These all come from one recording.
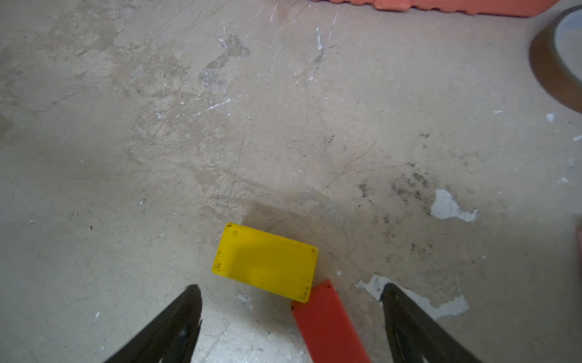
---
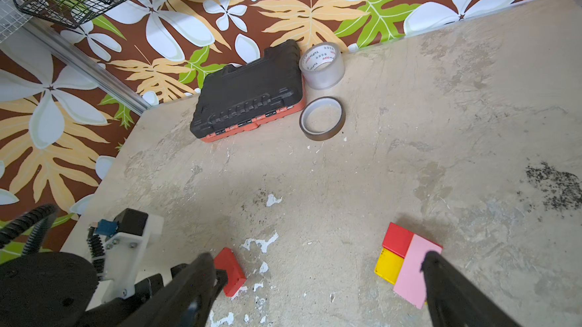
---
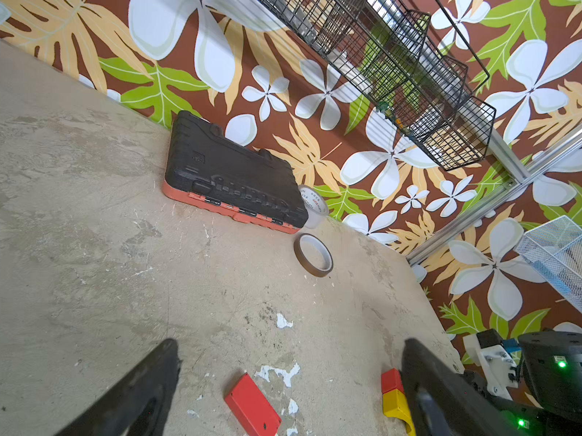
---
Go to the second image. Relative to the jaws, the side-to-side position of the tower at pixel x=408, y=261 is 10.0 centimeters right.
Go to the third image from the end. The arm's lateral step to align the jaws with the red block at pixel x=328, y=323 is 2.3 centimeters right.
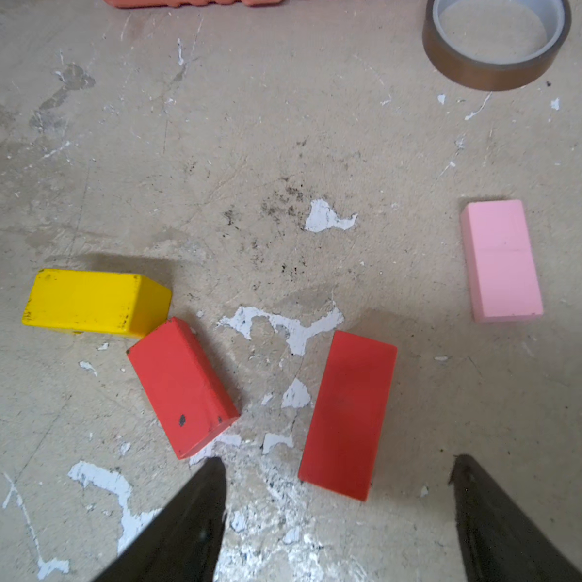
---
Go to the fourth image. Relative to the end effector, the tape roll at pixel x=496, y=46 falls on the right.
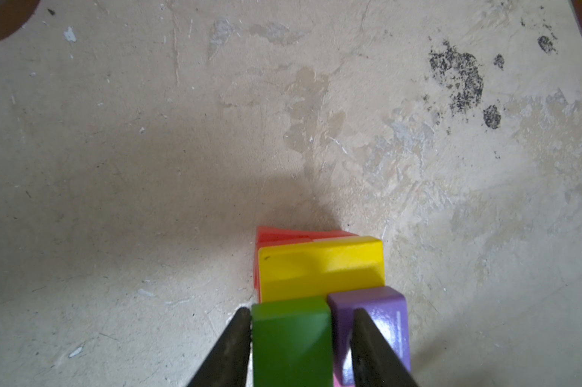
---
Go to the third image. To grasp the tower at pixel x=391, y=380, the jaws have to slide right.
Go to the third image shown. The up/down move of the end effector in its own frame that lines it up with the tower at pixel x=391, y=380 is 30.8 centimeters down.
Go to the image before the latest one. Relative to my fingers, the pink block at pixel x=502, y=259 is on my right.
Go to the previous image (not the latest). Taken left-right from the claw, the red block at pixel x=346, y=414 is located 0.5 centimeters right.
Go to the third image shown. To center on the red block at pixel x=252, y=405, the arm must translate left.
